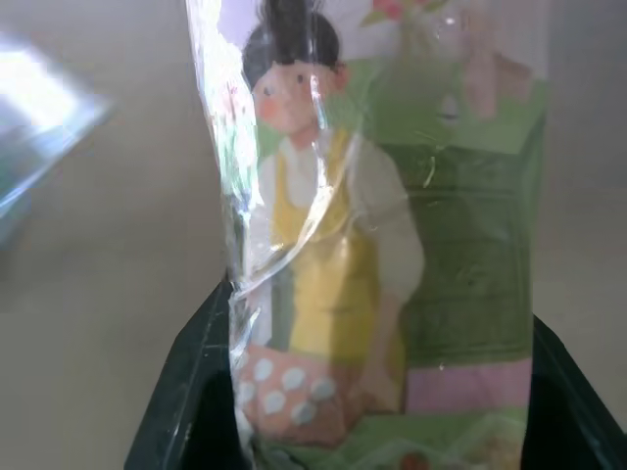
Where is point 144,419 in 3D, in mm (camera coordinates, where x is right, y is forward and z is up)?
(-26, 58, -28)

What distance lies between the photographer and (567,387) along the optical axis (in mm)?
63

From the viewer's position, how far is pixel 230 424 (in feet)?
0.202

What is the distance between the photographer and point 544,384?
65 millimetres

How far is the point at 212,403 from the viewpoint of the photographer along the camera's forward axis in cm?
6.0

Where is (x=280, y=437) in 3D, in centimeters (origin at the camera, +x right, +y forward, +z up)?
(-0.5, 5.8, -3.0)

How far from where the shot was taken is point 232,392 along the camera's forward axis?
0.203 ft

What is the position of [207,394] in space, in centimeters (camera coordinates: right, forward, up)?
(-1.6, 5.9, -2.4)

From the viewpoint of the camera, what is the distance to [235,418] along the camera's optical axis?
6.2cm

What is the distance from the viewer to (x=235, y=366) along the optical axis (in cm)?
6.1

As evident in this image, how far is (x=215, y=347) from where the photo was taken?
0.212 feet

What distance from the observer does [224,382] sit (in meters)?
0.061
